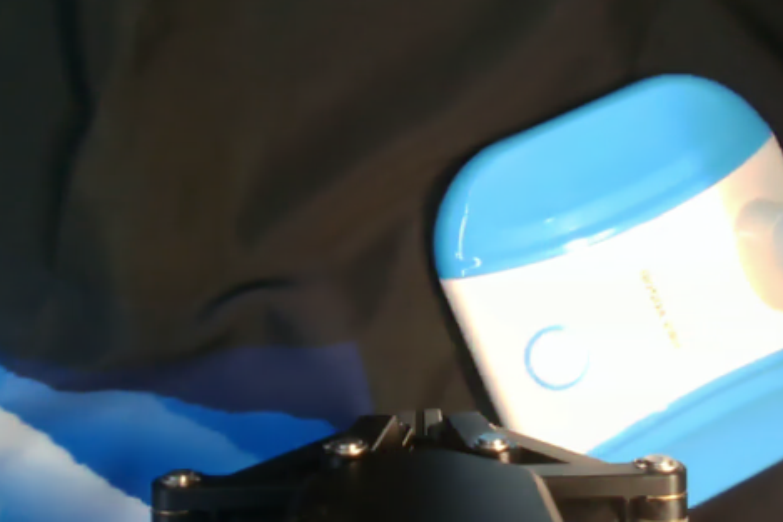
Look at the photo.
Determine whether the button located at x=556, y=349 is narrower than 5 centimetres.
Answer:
Yes.
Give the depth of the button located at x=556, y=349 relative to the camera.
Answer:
~29.5 centimetres.
